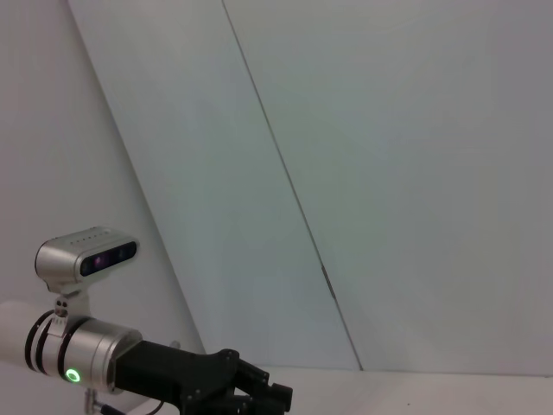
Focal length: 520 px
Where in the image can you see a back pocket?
I don't see a back pocket.

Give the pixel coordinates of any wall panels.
(389, 173)

